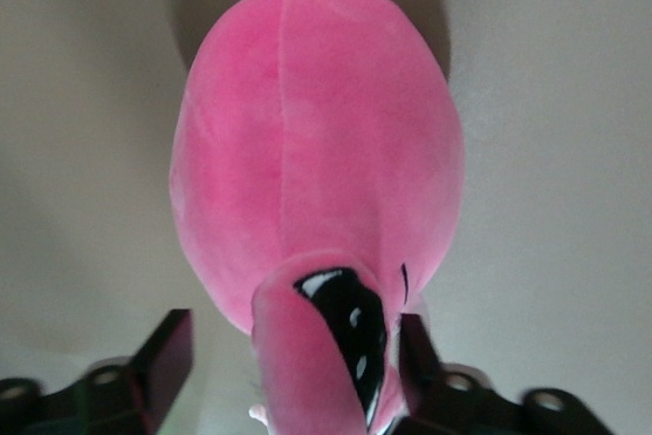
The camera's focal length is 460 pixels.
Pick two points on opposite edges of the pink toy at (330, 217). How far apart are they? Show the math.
Real size: about 11.5 cm
Edge pixels: (171, 199), (452, 232)
Size in the image = sqrt((452 - 171)^2 + (232 - 199)^2) = 283 px
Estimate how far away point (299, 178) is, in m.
0.145
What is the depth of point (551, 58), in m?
0.229
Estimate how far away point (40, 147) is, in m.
0.338
